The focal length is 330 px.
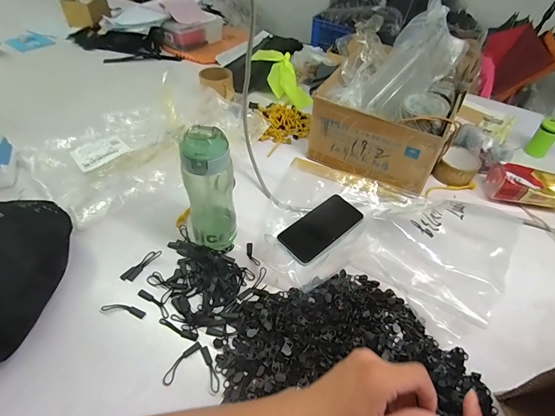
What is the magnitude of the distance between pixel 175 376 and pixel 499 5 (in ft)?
9.269

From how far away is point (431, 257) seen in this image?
1.400 feet

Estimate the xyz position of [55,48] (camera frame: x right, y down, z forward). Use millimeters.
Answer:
(-718, -517, 1106)

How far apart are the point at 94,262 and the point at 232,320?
0.801ft

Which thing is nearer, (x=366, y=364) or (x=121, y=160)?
(x=366, y=364)

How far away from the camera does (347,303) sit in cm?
48.3

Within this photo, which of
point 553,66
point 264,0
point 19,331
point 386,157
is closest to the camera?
point 19,331

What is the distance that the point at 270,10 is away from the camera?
2329mm

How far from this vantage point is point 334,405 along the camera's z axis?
0.268 metres

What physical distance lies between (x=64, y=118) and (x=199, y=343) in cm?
86.1

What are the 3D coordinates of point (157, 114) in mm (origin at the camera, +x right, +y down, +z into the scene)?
(-277, -216, 778)

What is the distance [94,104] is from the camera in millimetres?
1017

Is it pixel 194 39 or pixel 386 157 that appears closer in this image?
pixel 386 157

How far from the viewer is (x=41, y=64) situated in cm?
106.5

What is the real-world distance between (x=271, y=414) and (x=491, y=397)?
0.310 m

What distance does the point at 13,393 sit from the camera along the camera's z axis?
40.1 centimetres

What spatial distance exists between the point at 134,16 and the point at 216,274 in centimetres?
103.3

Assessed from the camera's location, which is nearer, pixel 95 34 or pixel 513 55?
pixel 95 34

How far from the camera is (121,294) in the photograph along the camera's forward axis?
1.624ft

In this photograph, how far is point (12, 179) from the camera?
650 mm

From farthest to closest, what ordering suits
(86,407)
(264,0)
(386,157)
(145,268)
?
(264,0), (386,157), (145,268), (86,407)

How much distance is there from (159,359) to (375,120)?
51.4cm

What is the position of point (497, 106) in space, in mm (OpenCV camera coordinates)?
(691, -318, 1009)
